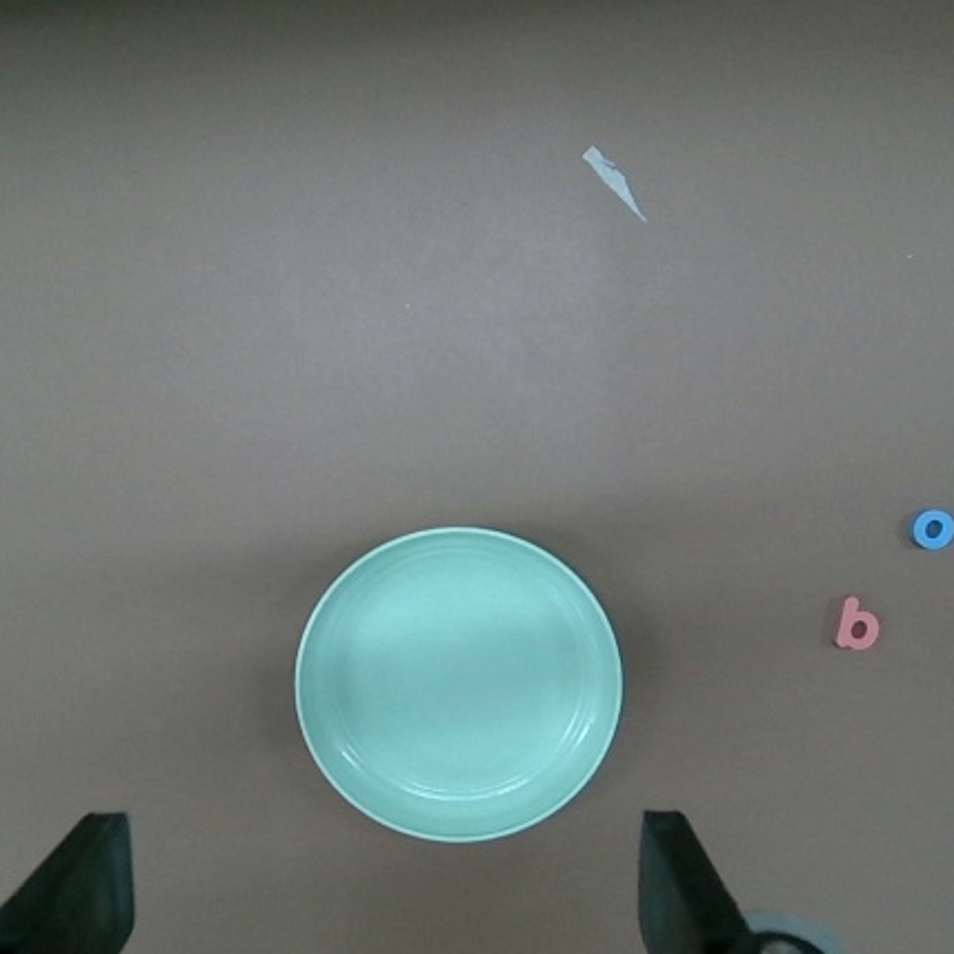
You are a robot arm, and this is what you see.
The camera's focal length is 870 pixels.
- Let's figure out how wide the green plate is.
- 7.8 inches
- Depth reading at the green plate?
- 21.3 inches
